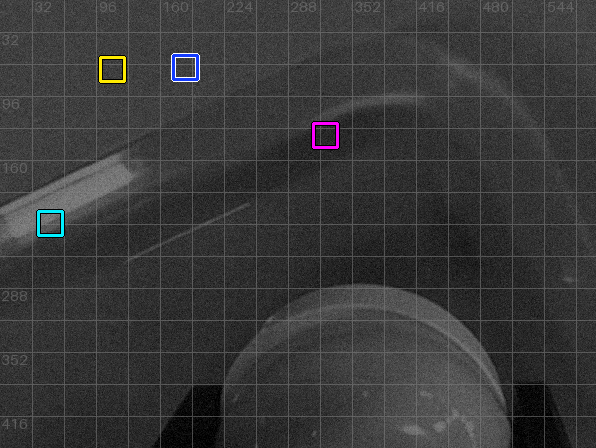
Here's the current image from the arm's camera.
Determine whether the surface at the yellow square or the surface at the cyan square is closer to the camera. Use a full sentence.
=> Between the surface at the cyan square and the surface at the yellow square, the nearer to the camera turns out to be the surface at the cyan square.
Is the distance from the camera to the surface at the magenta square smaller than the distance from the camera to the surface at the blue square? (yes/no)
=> yes
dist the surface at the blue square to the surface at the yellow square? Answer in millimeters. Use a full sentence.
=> The distance from the surface at the blue square to the surface at the yellow square is 19 mm.
